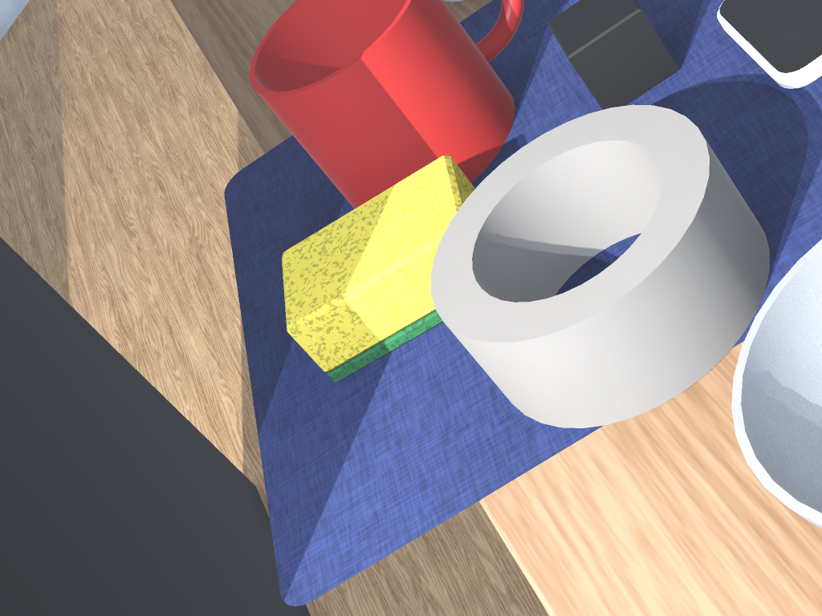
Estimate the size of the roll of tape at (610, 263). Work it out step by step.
Physical size: about 10.7 cm
Opposite edges: (470, 353), (734, 185)
Size in pixels = sqrt((734 - 470)^2 + (353 - 185)^2) = 313 px
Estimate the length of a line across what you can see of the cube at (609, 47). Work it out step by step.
Physical size: about 3.5 cm
Opposite edges: (576, 70), (648, 22)
Size in pixels = sqrt((648 - 576)^2 + (70 - 22)^2) = 87 px
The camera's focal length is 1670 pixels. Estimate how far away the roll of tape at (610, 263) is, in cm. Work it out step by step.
Distance from the camera = focal length * physical size / size in pixels = 1670 * 10.7 / 313 = 57.1 cm
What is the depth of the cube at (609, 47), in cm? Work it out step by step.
Distance from the camera = focal length * physical size / size in pixels = 1670 * 3.5 / 87 = 67.2 cm
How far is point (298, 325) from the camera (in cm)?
66.3
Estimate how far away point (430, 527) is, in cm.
59.2
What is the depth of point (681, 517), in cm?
52.9
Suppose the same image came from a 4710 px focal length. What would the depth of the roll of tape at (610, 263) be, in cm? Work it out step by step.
Distance from the camera = focal length * physical size / size in pixels = 4710 * 10.7 / 313 = 161.0 cm
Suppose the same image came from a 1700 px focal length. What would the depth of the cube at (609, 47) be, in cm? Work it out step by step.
Distance from the camera = focal length * physical size / size in pixels = 1700 * 3.5 / 87 = 68.4 cm
